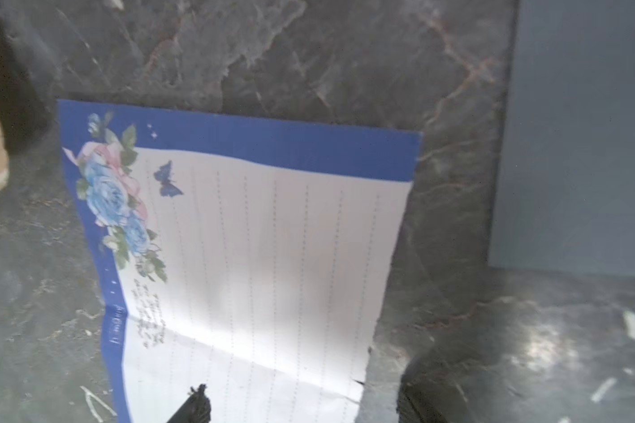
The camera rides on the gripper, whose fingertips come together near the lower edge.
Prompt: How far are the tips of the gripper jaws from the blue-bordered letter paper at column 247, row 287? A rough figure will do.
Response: 0.04 metres.

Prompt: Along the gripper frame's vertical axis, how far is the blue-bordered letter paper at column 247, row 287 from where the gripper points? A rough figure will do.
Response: Up: 0.03 metres.

